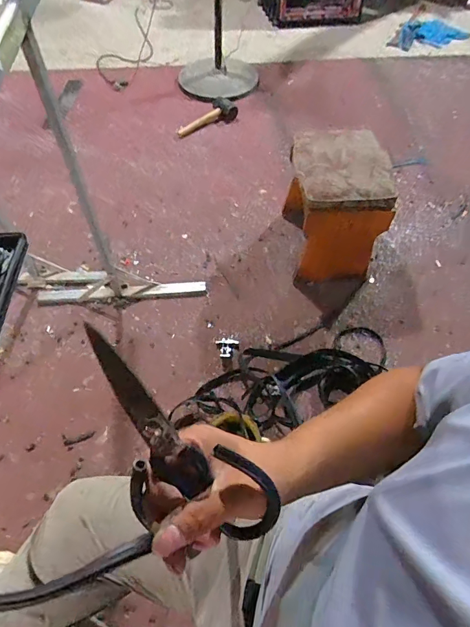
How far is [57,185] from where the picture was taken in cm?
173.0

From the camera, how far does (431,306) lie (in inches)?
56.14

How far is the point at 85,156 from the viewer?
5.527 ft

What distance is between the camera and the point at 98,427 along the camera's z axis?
1.134 m

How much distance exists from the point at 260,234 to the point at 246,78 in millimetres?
1061

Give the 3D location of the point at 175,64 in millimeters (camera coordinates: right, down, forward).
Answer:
(-320, -1328, 2218)

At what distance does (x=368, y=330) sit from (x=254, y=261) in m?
0.474

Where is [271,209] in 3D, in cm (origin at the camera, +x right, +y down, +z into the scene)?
(14.4, -41.3, 163.9)

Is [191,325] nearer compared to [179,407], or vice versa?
[179,407]

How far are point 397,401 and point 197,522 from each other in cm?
25.7

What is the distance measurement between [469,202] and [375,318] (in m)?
0.772

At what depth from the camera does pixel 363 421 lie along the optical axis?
39.6 centimetres

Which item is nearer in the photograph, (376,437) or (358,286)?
(376,437)

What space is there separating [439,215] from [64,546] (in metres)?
1.712

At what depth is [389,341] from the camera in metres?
1.327

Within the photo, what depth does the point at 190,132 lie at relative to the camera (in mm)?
1952

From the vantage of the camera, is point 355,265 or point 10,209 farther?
point 10,209

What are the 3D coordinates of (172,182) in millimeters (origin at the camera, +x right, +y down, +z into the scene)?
(-274, -569, 1777)

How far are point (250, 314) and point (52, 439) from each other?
72.5 cm

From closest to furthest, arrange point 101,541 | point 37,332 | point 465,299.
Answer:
point 101,541 → point 37,332 → point 465,299

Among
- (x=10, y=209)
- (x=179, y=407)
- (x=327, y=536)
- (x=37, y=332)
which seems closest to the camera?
(x=327, y=536)

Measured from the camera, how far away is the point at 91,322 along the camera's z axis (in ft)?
4.366

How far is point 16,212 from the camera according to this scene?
1723 millimetres
